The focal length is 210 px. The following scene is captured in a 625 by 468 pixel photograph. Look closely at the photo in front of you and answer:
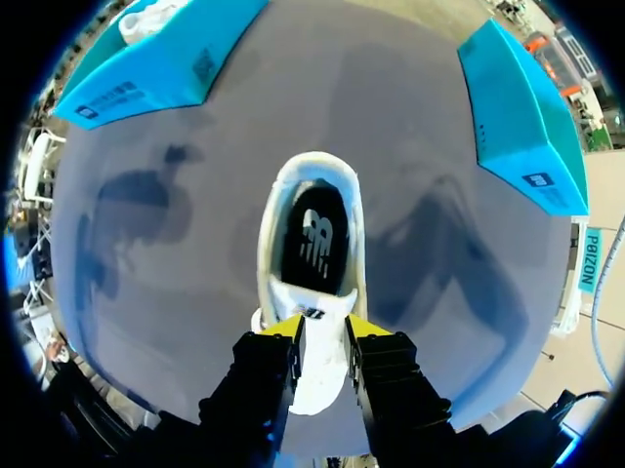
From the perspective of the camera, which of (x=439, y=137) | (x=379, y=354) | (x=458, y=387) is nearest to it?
(x=379, y=354)

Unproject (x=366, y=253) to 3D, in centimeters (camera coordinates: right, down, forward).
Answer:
(4.7, 1.6, 23.4)

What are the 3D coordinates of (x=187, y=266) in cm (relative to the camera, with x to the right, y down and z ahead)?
(-17.0, 3.3, 21.1)

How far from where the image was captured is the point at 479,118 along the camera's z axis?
0.729ft

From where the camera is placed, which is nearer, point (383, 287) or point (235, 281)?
point (235, 281)

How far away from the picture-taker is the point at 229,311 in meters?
0.221

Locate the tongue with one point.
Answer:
(322, 343)

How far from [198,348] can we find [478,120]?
557mm

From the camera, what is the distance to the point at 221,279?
21.7cm

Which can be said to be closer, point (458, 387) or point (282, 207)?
point (282, 207)

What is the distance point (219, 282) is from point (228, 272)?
0.018 meters

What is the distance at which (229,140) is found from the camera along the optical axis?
204 mm

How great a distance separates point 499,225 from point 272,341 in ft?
1.214

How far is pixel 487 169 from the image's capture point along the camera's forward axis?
24.2cm

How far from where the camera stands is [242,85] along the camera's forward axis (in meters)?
0.198

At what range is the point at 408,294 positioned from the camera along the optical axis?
24.5 centimetres

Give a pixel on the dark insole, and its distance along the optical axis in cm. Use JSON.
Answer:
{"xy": [314, 239], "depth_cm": 18.0}

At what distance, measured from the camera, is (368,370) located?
0.070 metres

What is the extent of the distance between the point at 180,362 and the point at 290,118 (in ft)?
1.256
